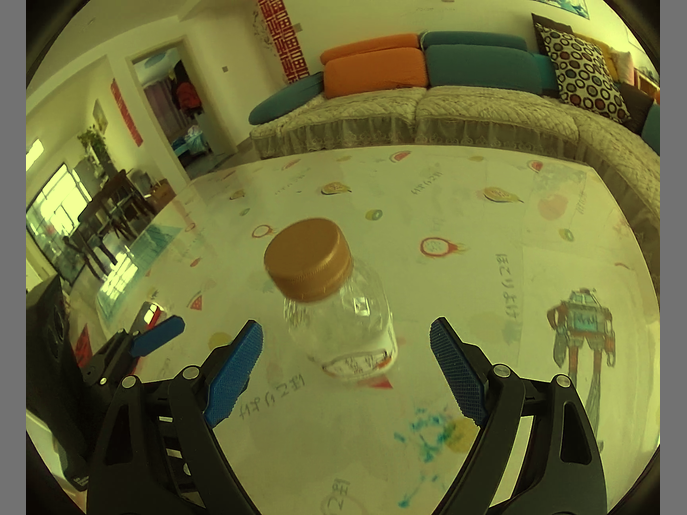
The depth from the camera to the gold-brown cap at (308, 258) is 102 mm.
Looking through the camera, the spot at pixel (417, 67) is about 1128 mm away.
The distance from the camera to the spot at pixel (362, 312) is 122 mm.
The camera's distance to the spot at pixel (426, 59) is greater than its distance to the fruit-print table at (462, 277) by 849 mm.
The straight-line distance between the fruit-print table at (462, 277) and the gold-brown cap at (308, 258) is 197 mm.
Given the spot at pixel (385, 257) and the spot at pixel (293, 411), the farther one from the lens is the spot at pixel (385, 257).
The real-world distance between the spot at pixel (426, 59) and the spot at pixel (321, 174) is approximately 1358 mm.
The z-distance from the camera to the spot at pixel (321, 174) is 494 mm.
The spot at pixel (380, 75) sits 1237 mm from the camera.
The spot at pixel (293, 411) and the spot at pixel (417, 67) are 1711 mm apart.
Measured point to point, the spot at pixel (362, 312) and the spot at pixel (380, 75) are 1665 mm apart.
